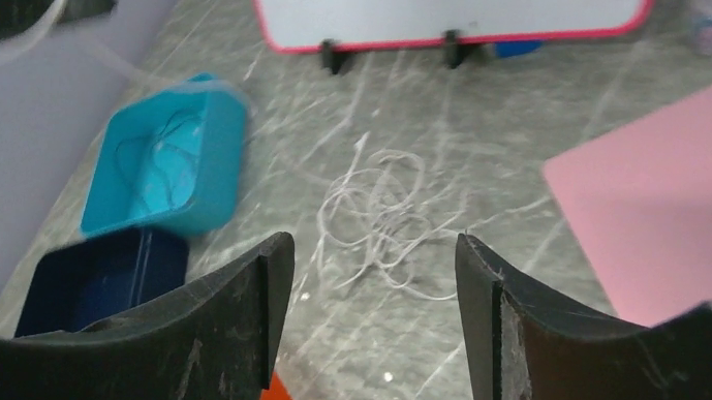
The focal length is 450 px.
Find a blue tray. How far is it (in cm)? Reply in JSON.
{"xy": [107, 273], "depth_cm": 55.7}
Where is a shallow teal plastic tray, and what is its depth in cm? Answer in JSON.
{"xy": [168, 159], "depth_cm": 59.5}
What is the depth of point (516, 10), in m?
0.387
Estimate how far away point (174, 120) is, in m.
0.618
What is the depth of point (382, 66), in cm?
50.1
